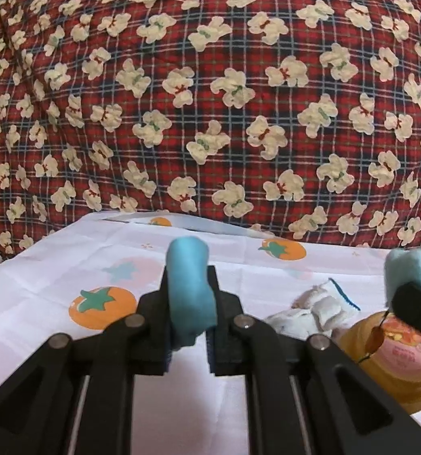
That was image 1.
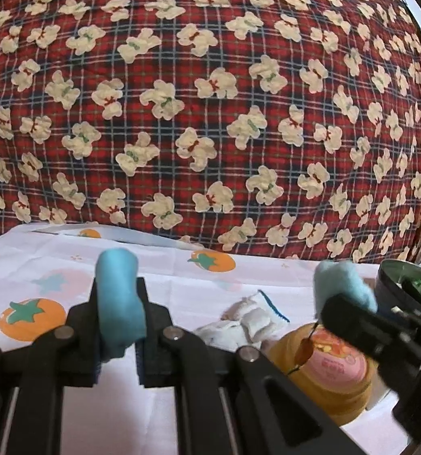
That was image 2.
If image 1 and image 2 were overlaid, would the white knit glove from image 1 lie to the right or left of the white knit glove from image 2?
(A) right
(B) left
(A)
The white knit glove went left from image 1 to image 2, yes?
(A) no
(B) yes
(B)
